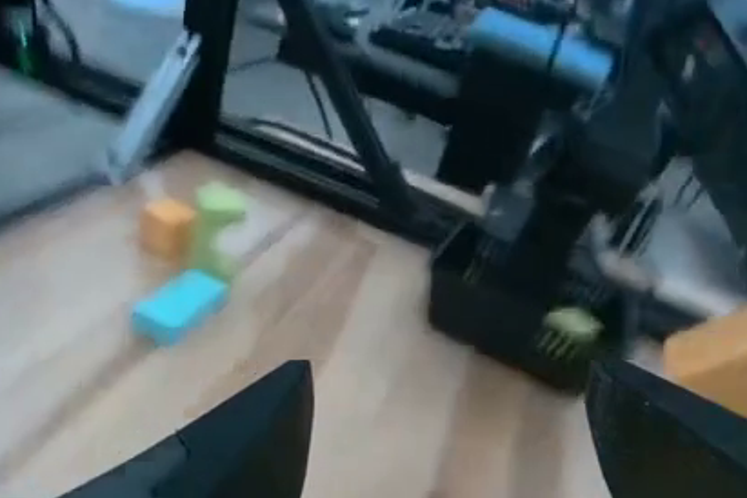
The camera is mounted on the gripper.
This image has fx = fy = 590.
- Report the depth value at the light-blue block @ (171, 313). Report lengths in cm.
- It's roughly 35 centimeters from the lens.
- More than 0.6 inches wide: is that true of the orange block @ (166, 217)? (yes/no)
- Yes.
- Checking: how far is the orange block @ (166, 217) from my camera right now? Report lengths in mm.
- 410 millimeters, roughly.
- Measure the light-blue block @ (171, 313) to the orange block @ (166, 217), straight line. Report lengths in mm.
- approx 91 millimeters
